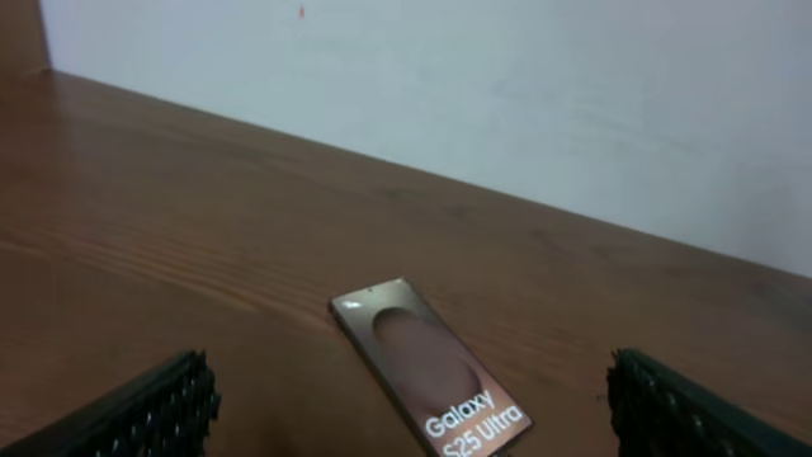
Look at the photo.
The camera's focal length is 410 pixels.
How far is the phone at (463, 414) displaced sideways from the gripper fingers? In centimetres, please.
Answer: right: 3.6
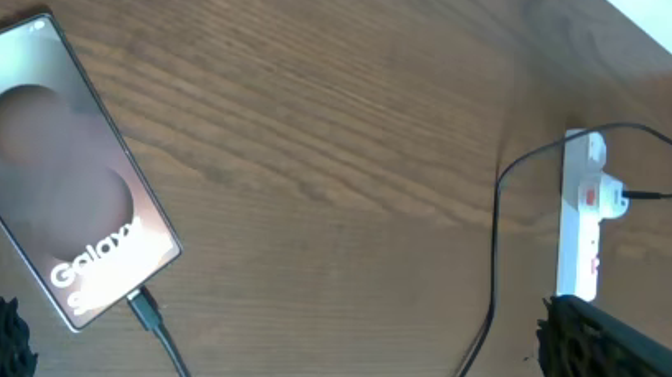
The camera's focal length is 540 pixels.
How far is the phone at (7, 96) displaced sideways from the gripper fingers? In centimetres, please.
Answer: left: 14.3
